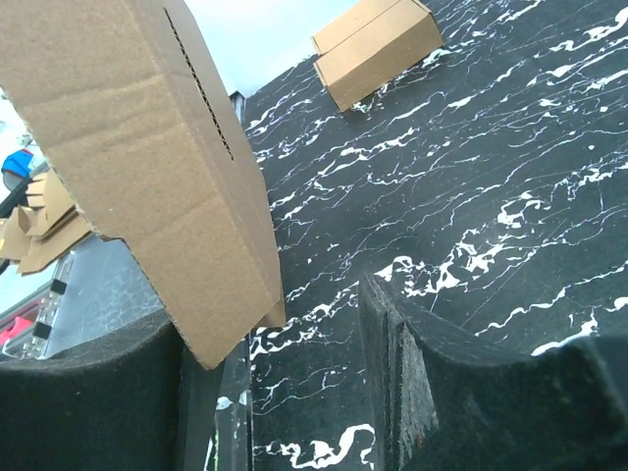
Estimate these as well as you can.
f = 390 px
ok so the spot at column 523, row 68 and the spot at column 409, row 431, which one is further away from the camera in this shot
The spot at column 523, row 68
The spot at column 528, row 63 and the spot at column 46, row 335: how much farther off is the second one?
0.305 m
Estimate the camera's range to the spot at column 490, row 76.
0.483 m
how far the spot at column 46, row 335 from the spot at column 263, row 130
0.595 m
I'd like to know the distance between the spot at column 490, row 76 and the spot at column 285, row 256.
0.348 m
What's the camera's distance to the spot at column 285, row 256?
0.510 m
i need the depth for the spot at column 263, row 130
0.727 m
